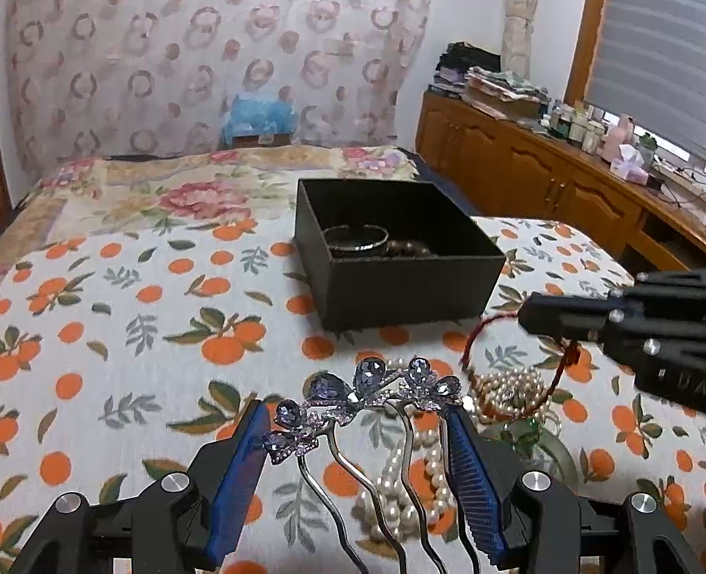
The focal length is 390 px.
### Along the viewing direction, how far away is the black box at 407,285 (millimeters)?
about 247 mm

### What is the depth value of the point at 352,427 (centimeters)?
about 19.9 cm

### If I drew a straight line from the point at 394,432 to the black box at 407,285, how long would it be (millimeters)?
about 94 mm

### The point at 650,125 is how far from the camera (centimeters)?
about 128.7 cm

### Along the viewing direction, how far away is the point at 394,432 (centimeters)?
about 20.0 cm

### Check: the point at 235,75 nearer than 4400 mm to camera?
yes

